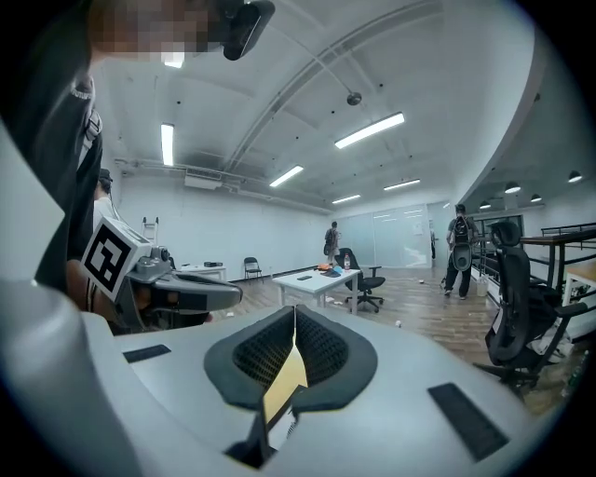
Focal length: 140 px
Check the photo: how much farther is the surface at (264, 190) than the surface at (414, 290)?
A. 2.25 m
B. 1.30 m
C. 3.90 m
D. 6.77 m
A

Could you figure out which of the surface at (221, 319) and the surface at (415, 219) is farther away?
A. the surface at (221, 319)
B. the surface at (415, 219)
B

What's the camera depth reading for the surface at (274, 180)?
A. 3.69 m
B. 13.35 m
C. 1.94 m
D. 7.02 m
A

